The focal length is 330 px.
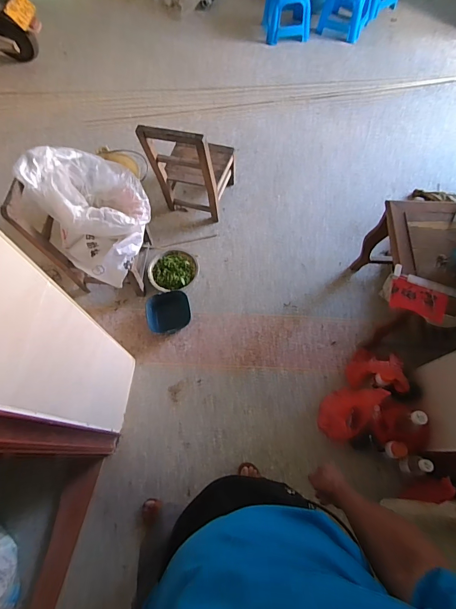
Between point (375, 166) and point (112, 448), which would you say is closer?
point (112, 448)

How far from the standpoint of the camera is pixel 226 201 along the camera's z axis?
74.85 inches

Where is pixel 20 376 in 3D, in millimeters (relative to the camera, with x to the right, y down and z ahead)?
(-491, 169, 787)

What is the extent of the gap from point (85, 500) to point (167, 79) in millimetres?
2579

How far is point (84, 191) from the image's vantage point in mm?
1374

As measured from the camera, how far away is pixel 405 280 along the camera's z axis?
1.17m

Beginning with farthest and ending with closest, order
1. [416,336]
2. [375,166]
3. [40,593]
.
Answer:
[375,166] → [416,336] → [40,593]

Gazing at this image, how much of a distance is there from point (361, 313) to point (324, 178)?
2.915ft

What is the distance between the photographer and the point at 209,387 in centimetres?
151.6

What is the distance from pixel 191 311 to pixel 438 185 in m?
1.65

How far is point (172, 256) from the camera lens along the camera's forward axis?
1.72m

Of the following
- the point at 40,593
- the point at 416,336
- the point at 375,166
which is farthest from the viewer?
the point at 375,166

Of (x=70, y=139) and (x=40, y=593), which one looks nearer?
(x=40, y=593)

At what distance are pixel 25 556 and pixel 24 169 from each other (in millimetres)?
1445

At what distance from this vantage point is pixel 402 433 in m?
1.30

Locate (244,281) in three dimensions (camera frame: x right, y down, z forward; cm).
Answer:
(8.5, -12.0, 173.9)

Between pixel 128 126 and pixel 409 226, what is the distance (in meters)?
1.85

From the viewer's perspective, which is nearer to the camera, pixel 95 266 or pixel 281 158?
pixel 95 266

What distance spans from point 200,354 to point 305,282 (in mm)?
657

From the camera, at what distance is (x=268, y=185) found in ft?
6.50

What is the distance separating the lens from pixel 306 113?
222.7cm

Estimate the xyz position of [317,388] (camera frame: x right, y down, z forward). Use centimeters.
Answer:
(40.6, 38.1, 150.5)

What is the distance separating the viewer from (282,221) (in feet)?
6.16
